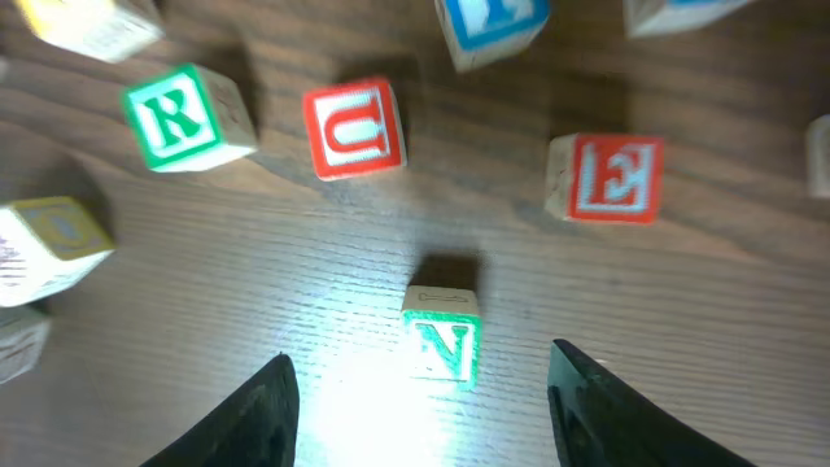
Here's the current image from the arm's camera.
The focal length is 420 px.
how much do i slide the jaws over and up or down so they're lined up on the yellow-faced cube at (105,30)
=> Left: 11.2 centimetres, up: 7.5 centimetres
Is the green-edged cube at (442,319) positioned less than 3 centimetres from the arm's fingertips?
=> No
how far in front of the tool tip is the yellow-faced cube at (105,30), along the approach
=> About 9.6 centimetres
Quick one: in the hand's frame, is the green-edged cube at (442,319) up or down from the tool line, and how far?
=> Down: 2.1 centimetres
